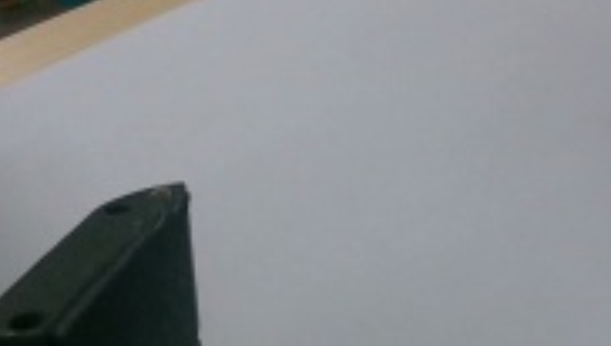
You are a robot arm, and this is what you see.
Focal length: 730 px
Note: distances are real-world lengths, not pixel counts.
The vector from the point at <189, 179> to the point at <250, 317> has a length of 9.5 cm.
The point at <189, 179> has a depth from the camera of 36.7 cm.
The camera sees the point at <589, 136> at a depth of 34.9 cm.
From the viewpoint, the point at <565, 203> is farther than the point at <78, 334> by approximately 24.7 cm.
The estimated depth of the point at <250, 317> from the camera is 29.8 cm.
